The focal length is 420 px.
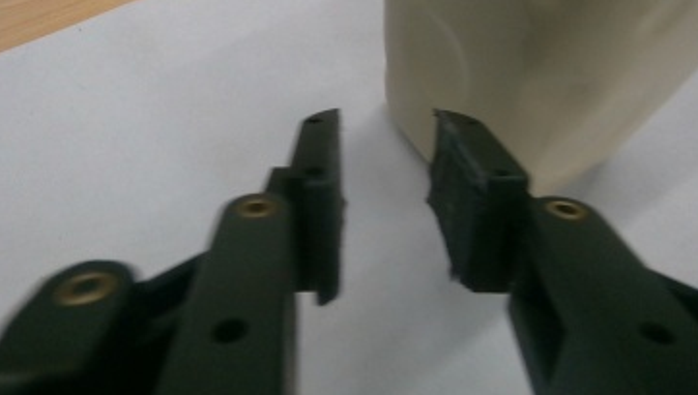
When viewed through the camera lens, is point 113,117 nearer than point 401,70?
No

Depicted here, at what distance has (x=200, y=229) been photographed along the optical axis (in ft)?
0.566

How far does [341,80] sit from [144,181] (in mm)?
100

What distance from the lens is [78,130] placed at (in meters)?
0.199

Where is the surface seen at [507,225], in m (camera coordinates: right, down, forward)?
(0.033, 0.006, 0.086)

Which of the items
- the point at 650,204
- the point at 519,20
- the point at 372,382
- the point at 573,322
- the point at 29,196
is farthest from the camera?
the point at 29,196

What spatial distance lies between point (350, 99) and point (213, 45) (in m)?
0.082

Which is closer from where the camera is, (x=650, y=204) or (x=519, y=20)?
(x=519, y=20)

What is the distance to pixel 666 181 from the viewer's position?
167 mm

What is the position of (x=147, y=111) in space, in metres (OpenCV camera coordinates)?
(-0.096, -0.041, 0.202)

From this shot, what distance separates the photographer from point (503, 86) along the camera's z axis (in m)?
0.105

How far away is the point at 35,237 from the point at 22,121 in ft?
0.218

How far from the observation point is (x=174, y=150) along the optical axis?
191mm

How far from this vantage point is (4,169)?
190mm

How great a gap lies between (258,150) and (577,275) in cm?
14.9

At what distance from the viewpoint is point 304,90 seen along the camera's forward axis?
0.201m

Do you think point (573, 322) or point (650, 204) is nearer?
point (573, 322)

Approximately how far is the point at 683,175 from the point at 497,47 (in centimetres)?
12.1

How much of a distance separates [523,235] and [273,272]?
4.8 cm

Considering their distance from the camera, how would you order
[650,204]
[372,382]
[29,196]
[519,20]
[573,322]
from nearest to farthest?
[573,322] < [519,20] < [372,382] < [650,204] < [29,196]

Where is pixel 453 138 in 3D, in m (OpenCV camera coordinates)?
(0.025, -0.014, 0.100)

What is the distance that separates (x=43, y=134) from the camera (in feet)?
0.652

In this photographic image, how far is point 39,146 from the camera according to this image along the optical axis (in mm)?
196
